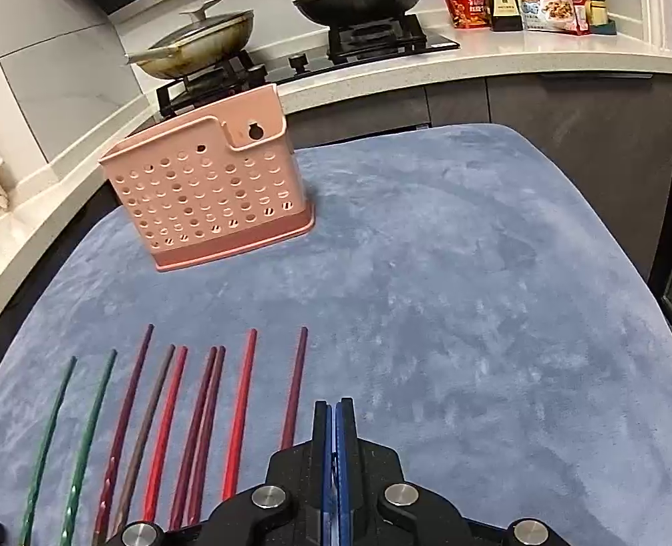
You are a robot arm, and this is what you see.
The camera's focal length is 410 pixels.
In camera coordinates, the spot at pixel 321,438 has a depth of 100 mm.
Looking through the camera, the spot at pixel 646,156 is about 744 mm away.
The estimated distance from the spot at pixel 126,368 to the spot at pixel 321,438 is 291 mm.
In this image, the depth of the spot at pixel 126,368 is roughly 324 mm.
